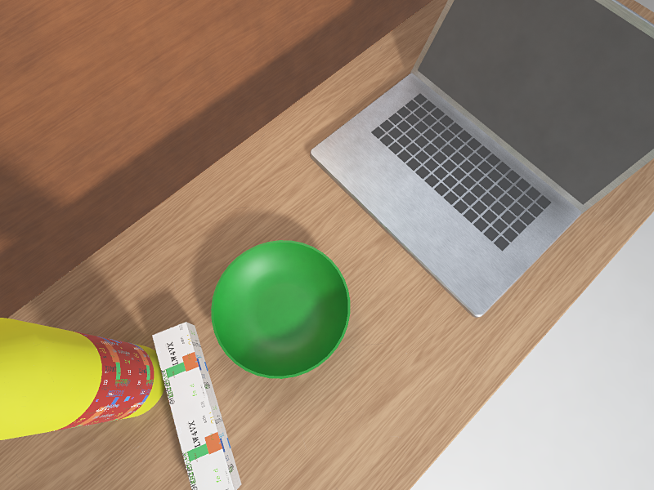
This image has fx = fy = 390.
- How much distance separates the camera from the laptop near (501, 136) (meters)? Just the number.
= 0.600
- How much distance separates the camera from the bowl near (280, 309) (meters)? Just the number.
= 0.532
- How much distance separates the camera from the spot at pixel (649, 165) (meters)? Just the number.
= 0.609
